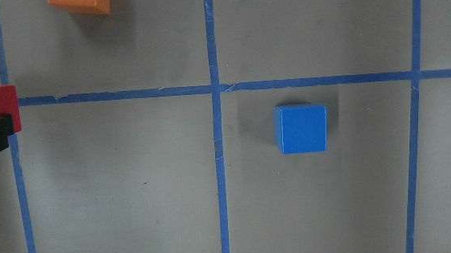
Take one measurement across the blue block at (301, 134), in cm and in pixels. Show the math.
Physical size ≈ 5.2 cm
Edge pixels: (300, 105), (302, 152)
Apparent size = √((302 - 300)² + (152 - 105)²) = 47 px
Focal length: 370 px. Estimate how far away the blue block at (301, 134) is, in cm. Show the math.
Depth = focal length × physical size / apparent size = 370 × 5.2 / 47 = 40.9 cm
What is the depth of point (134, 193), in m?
0.460
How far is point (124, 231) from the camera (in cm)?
46.8
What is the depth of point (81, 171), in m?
0.454
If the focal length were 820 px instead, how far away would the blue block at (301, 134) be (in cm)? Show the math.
Depth = focal length × physical size / apparent size = 820 × 5.2 / 47 = 90.7 cm
